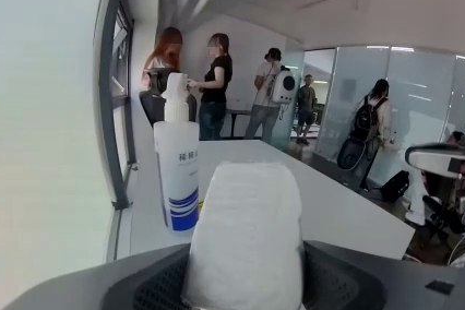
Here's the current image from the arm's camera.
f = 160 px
Let me know whether the spray bottle seen at (176, 136) exceeds 2.2cm in width.
yes
What is the distance between the camera and the spray bottle seen at (176, 136) in cm? Use a full sentence.
Seen from the camera, the spray bottle seen at (176, 136) lies at a depth of 18.7cm.
